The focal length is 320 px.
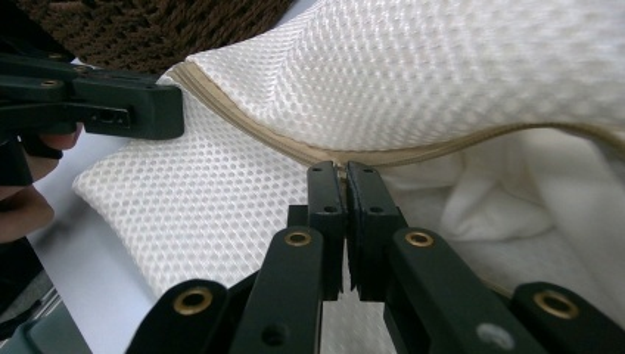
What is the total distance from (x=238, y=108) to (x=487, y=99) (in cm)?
8.8

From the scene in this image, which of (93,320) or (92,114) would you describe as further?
(93,320)

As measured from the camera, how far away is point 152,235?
127 millimetres

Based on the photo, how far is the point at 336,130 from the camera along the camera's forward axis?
10.1cm

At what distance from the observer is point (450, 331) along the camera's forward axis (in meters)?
0.05

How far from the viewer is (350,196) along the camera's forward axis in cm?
9.3

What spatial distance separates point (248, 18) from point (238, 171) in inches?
5.74

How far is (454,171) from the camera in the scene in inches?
4.44

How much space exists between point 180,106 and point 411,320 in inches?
4.92

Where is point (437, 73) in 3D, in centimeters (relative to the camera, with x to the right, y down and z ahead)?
(3.5, -2.9, 8.9)

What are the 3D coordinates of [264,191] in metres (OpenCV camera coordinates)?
(-0.019, 0.006, 0.128)

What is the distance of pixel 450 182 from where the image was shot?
114mm

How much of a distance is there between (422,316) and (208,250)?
0.288 ft

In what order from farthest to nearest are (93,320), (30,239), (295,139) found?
1. (30,239)
2. (93,320)
3. (295,139)

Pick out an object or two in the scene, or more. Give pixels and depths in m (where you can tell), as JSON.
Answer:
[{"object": "beige zipper", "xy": [243, 121], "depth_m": 0.125}, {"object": "beige band", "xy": [339, 168]}]

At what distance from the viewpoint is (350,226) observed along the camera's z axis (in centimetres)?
8.9

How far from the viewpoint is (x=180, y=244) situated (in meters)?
0.12

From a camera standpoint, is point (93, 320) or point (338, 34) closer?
point (338, 34)
